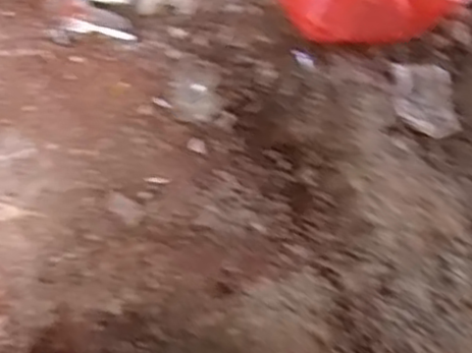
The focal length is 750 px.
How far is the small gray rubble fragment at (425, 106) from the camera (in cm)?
155.3
